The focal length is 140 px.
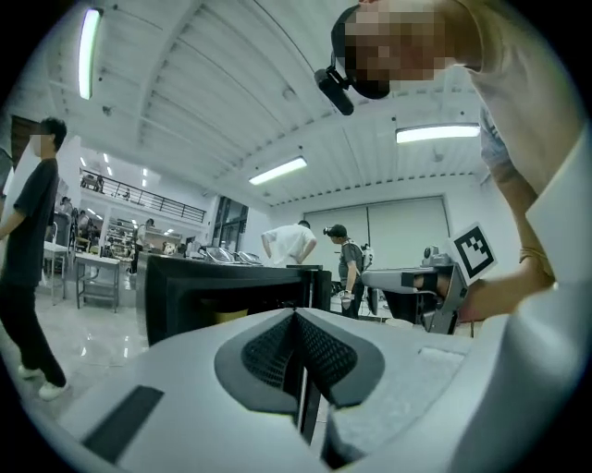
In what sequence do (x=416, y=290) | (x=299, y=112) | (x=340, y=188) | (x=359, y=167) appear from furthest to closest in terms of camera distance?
(x=340, y=188) → (x=359, y=167) → (x=299, y=112) → (x=416, y=290)

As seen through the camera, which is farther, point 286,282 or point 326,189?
point 326,189

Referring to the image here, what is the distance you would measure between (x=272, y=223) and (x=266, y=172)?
2.27 metres

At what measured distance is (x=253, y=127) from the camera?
166.5 cm

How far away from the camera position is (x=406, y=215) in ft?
8.41

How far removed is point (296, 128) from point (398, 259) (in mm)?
3062

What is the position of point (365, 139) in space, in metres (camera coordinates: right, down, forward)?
(1.064, -1.463, 1.718)

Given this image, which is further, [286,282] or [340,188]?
[340,188]

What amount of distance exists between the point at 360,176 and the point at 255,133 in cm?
215.2

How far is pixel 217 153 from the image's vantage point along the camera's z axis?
2.13m

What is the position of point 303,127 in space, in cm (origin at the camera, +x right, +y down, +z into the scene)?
(12.2, -152.2, 163.3)

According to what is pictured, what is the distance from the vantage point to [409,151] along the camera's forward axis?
1725 millimetres

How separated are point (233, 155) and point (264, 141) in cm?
69.2

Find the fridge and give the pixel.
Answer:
[232,287]

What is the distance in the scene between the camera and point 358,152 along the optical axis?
6.594 ft

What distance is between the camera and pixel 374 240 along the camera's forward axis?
288.9 centimetres

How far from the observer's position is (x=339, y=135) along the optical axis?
1.73 m

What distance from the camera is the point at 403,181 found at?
98.40 inches
